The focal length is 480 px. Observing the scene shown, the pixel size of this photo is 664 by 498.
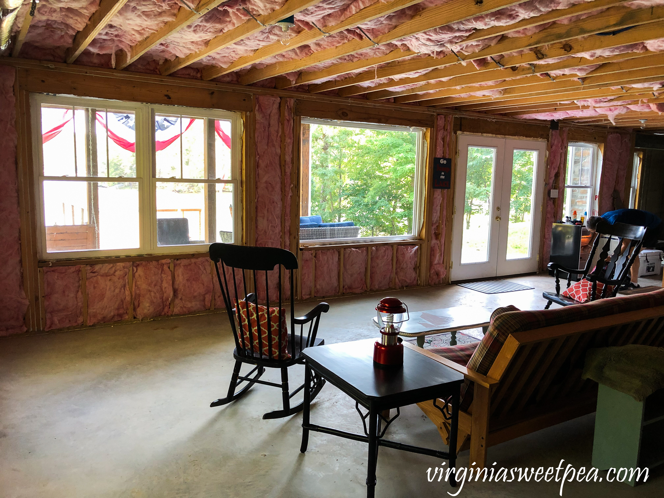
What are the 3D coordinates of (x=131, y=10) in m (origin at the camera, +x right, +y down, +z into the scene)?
(-1.32, -1.57, 3.19)

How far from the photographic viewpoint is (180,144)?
16.3 ft

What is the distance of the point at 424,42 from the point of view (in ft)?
11.5

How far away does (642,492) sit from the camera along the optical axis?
2.28 meters

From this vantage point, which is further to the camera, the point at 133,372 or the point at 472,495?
the point at 133,372

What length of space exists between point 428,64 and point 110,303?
3.72m

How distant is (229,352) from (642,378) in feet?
9.77

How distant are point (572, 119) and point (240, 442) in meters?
7.13

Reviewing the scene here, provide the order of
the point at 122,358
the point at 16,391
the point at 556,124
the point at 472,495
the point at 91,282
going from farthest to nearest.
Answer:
the point at 556,124 → the point at 91,282 → the point at 122,358 → the point at 16,391 → the point at 472,495

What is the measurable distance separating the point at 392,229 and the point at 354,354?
551 centimetres

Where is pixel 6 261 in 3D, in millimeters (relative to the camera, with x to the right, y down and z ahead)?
(-2882, 108, 4289)

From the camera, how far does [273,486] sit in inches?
89.9

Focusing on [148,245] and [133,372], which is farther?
[148,245]

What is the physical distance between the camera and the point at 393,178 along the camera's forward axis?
8.53 metres

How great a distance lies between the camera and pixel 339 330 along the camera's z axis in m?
4.70

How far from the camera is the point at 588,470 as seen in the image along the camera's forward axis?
2.47 meters

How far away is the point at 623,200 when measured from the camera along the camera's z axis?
8.62 m

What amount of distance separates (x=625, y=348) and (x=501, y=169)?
518 cm

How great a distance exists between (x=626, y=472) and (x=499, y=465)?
22.9 inches

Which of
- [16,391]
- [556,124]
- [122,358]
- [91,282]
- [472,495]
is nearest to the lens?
[472,495]

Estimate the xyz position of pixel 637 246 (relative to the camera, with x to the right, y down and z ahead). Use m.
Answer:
(2.86, -0.02, 4.54)

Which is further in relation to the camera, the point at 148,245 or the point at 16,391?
the point at 148,245

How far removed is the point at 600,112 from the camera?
20.7 feet
